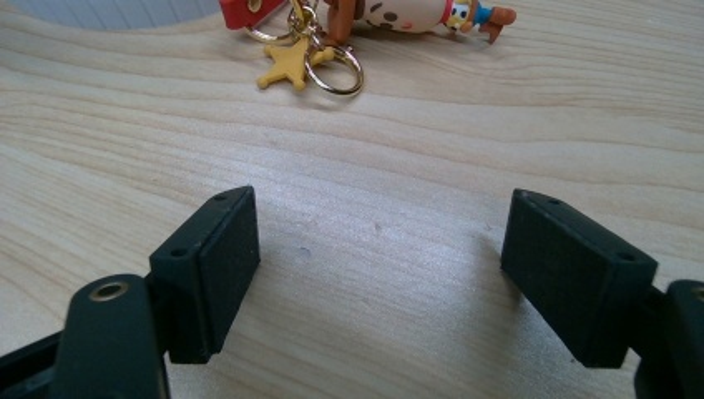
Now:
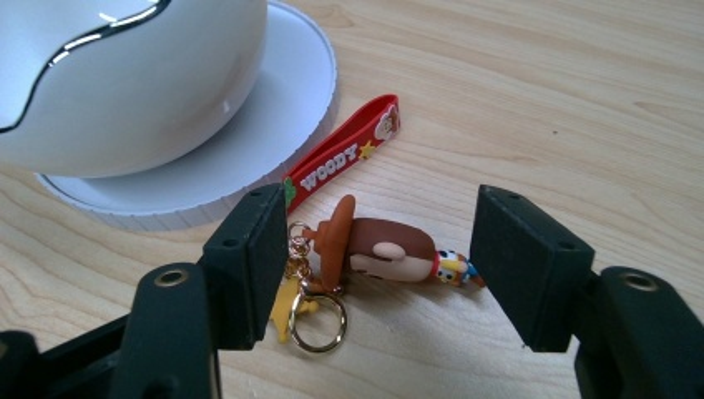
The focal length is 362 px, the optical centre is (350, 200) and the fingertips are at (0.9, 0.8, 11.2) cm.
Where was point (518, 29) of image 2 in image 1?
out of view
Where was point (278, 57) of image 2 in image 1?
out of view
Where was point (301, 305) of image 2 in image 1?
[314, 54]
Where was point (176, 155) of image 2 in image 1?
out of view
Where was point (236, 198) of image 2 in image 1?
out of view
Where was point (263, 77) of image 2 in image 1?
out of view
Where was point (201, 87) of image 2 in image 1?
out of view
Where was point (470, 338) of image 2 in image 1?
[488, 80]
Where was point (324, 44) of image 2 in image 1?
out of view
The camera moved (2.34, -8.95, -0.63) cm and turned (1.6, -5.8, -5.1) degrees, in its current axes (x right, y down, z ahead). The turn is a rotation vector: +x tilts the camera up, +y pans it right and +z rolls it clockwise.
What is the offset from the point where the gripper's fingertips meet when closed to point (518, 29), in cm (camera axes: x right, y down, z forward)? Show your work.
Same point in image 1: out of view, so can't triangulate
Estimated depth: about 23.0 cm
Right of the camera: about 10.8 cm
Down from the camera: about -11.0 cm
Offset = (right, down, depth) - fingertips = (10.8, -11.0, 23.0) - (0.9, 0.8, 11.2) = (9.9, -11.8, 11.8) cm
If I closed now, would that point be between the fingertips? no
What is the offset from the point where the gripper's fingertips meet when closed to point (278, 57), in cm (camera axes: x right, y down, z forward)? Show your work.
Same point in image 1: out of view, so can't triangulate
Estimated depth: about 20.5 cm
Right of the camera = (x - centre x) * depth / focal length = (278 - 350) * 20.5 / 362 = -4.1 cm
Down from the camera = (y - centre y) * depth / focal length = (57 - 200) * 20.5 / 362 = -8.1 cm
Offset = (right, down, depth) - fingertips = (-4.1, -8.1, 20.5) - (0.9, 0.8, 11.2) = (-5.0, -8.9, 9.3) cm
If I closed now, would that point be between the fingertips? no
